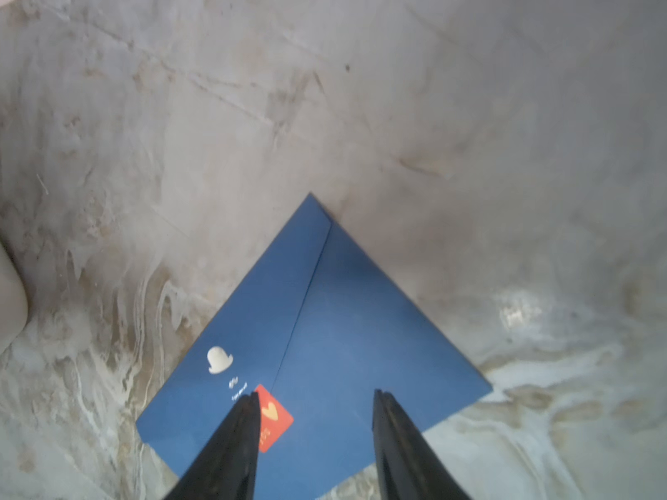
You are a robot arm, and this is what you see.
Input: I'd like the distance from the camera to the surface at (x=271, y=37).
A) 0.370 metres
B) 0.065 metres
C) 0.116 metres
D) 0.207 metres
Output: C
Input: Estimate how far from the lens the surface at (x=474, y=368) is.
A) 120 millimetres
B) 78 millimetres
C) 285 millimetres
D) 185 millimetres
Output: A
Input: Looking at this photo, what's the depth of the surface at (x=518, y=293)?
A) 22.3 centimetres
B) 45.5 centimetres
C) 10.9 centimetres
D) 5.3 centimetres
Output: C
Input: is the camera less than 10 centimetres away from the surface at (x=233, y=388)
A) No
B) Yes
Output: A
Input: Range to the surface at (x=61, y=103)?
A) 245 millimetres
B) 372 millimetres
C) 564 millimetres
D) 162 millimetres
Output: D
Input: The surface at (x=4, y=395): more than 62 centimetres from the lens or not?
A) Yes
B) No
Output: B
